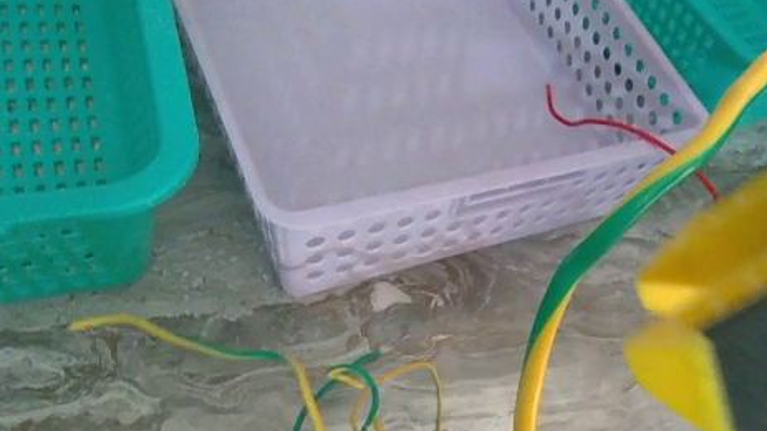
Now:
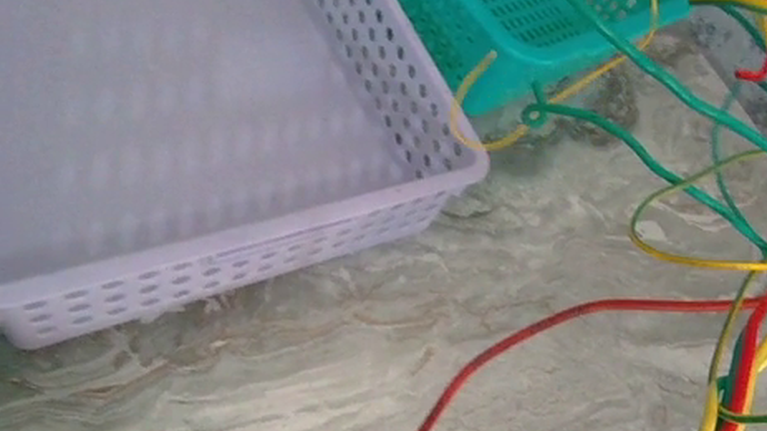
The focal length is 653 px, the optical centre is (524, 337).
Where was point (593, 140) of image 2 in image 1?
out of view
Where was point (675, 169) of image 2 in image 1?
out of view
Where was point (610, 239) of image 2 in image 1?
out of view
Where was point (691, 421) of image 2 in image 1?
out of view
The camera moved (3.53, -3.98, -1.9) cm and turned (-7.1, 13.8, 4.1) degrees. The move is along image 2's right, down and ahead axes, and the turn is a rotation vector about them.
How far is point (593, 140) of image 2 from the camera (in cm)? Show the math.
In image 1: out of view, so can't triangulate
Estimated depth ≈ 55.0 cm
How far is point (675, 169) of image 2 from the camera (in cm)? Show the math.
In image 1: out of view, so can't triangulate
Estimated depth ≈ 58.3 cm
